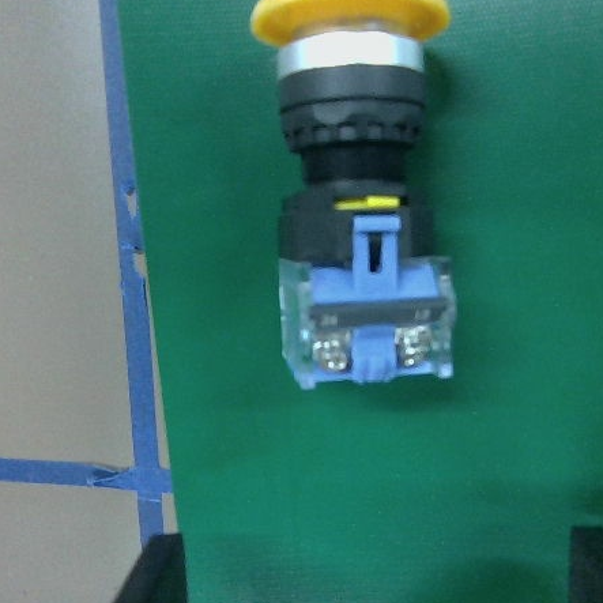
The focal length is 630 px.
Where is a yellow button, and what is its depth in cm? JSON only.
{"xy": [286, 14], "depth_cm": 12.0}
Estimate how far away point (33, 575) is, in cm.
26.0
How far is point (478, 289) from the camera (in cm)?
14.6
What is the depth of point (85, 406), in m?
0.24
